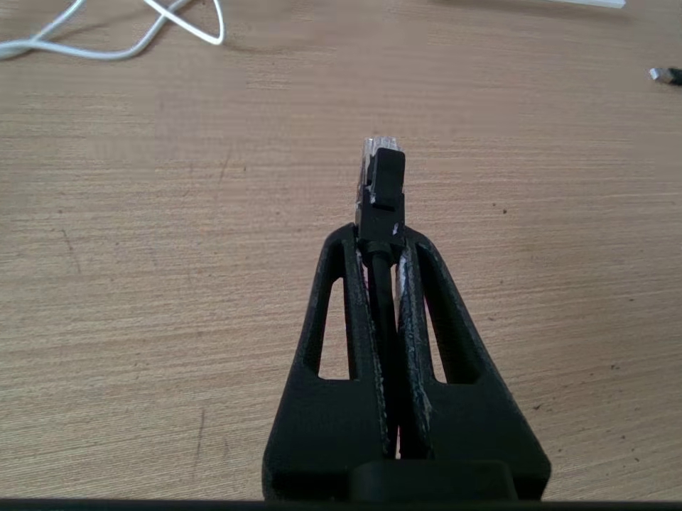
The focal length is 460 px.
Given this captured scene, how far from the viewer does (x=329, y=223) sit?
20.0 centimetres

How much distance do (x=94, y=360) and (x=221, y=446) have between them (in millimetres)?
52

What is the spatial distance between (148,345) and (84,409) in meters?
0.027

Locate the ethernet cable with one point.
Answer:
[382,177]

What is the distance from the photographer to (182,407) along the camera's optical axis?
154 millimetres

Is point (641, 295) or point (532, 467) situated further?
point (641, 295)

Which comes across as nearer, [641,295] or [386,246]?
[386,246]

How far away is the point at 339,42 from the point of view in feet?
0.838

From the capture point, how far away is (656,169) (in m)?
0.264

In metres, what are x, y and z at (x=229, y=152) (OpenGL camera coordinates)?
(-0.050, 0.047, -0.208)

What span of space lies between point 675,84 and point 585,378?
0.235 m

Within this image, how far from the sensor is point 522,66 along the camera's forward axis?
0.282 meters

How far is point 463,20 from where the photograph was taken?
0.292m

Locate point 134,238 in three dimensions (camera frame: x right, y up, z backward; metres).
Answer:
(-0.080, 0.007, -0.177)

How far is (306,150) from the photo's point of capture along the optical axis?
21.7 cm

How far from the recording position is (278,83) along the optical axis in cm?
23.4

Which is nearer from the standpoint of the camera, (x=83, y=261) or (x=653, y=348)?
(x=83, y=261)

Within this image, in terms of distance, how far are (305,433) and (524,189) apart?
20.1 centimetres
